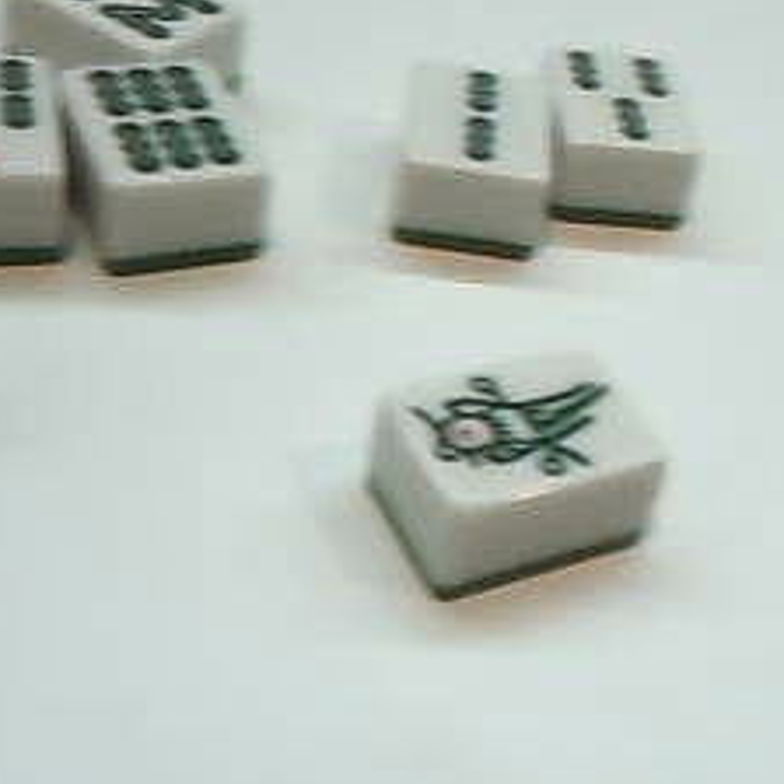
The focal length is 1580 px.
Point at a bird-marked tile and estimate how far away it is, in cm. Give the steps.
Pixel: (512, 467)
Endpoints: (379, 507), (648, 427)
Size in the image = sqrt((648 - 379)^2 + (507 - 427)^2) = 281 px
Actual size: about 4.9 cm
Depth = focal length * actual size / size in the image = 1580 * 4.9 / 281 = 27.6 cm
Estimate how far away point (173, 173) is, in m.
0.31
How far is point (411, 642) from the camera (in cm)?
26.1
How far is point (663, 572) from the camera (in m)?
0.29
